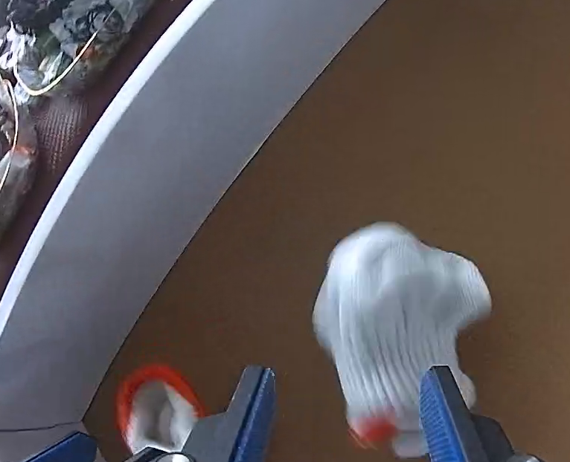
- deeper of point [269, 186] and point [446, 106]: point [269, 186]
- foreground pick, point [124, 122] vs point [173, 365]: point [124, 122]
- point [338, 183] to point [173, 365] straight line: 14.6 cm
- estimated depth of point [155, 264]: 26.9 cm
